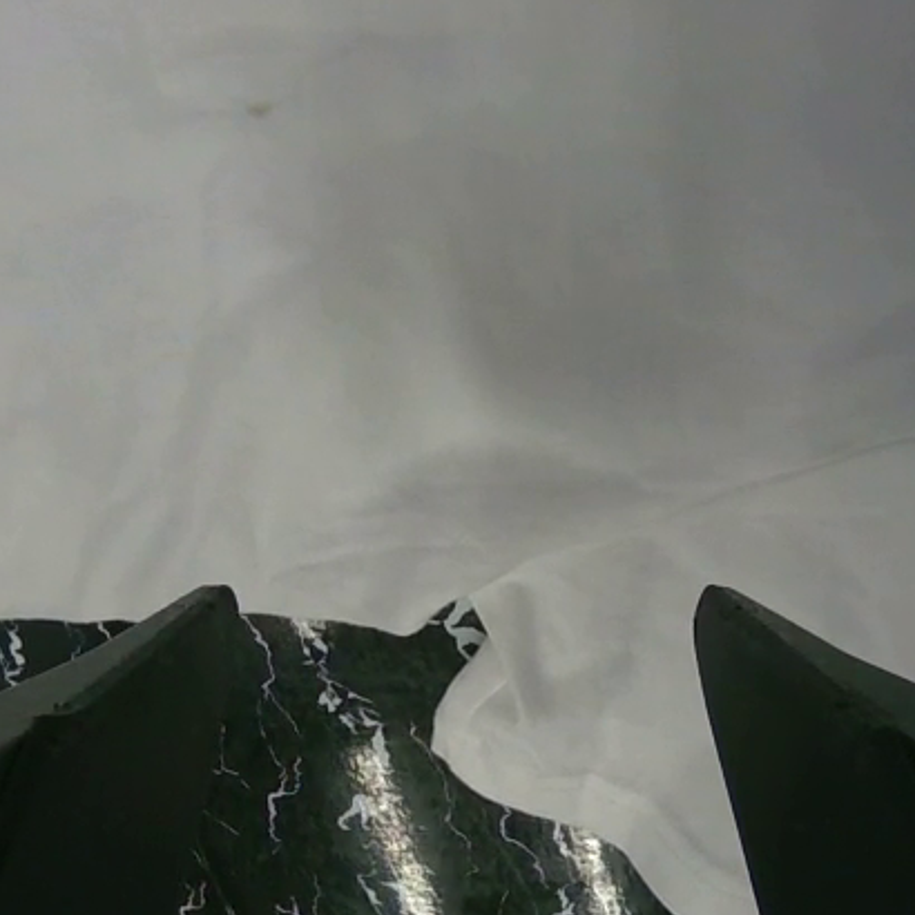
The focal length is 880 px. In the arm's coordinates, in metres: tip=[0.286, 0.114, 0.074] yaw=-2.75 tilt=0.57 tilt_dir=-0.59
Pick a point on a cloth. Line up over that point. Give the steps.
Cloth: at (367, 286)
Going straight down, the gripper lands at: (556, 476)
Error right in the image ≈ -0.045 m
Error up in the image ≈ 0.041 m
Image right, in the arm's axes = (cos(yaw), sin(yaw)) = (cos(-2.75), sin(-2.75)) = (-0.924, -0.382)
Image up, in the arm's axes = (-sin(yaw), cos(yaw)) = (0.382, -0.924)
Move = error right × image right + error up × image up = -0.045 × (-0.924, -0.382) + 0.041 × (0.382, -0.924) = (0.057, -0.021) m
Goal = tip + move = (0.286, 0.114) + (0.057, -0.021) = (0.343, 0.093) m
Distance to move = √(0.057² + (-0.021)²) = 0.061 m
Already lined up (within 0.02 m)? 0.061 ≥ 0.02, so no
